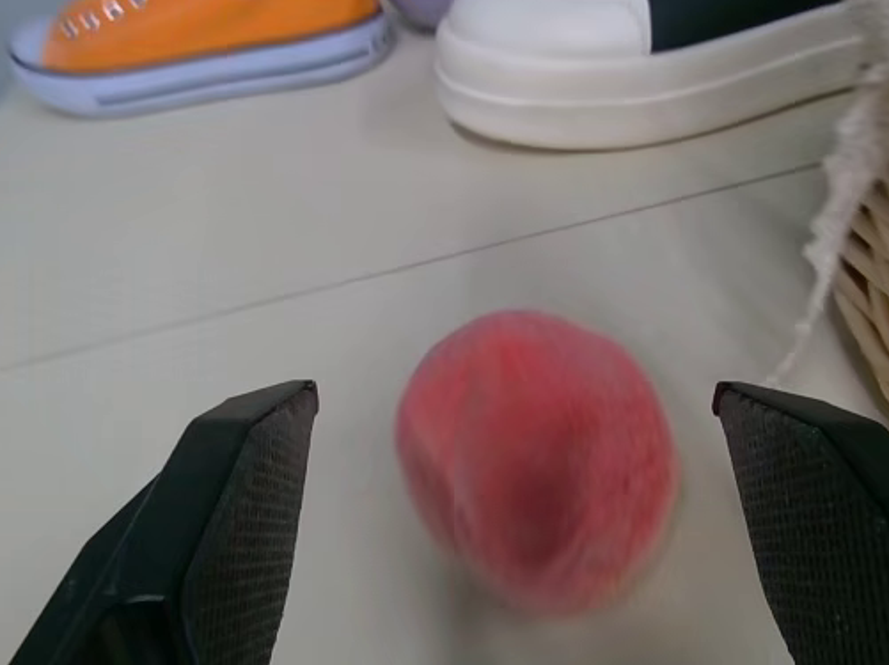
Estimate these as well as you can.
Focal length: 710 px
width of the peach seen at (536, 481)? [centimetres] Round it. 6 centimetres.
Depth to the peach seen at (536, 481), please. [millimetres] 135 millimetres.
